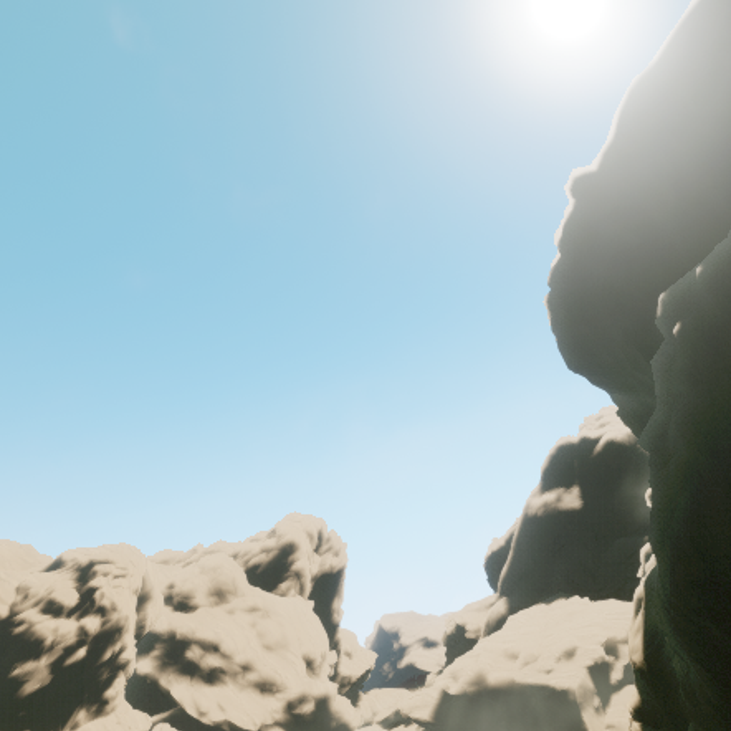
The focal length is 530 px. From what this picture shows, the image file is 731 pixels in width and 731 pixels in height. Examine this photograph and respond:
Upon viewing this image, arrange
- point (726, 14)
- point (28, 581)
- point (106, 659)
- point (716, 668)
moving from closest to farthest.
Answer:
point (716, 668), point (726, 14), point (106, 659), point (28, 581)

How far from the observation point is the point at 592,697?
6142 centimetres

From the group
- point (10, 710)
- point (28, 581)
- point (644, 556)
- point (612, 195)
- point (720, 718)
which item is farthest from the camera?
point (28, 581)

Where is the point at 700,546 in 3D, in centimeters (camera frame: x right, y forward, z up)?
(786, 1202, -418)

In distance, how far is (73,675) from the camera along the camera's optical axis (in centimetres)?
5744

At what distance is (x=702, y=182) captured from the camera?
29.0 meters

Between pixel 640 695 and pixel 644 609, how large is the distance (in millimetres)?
7083

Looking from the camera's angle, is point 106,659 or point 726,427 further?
point 106,659

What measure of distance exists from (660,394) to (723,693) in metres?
7.79

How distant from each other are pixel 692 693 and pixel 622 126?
3164cm

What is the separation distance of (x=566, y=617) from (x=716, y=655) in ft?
254

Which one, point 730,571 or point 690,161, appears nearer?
point 730,571

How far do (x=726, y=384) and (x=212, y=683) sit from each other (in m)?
82.0

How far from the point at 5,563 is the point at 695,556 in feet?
286

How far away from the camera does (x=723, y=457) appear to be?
12.2 m

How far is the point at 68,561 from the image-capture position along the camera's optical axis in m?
69.1

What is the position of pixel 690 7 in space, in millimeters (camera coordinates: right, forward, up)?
(19211, 28780, 21179)

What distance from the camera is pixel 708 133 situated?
1078 inches

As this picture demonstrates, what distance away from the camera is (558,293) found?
4191 cm

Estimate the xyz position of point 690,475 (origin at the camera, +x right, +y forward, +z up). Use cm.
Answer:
(819, 1283, -271)

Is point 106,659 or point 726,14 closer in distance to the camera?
point 726,14

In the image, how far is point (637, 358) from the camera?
121ft

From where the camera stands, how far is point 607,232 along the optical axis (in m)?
36.7
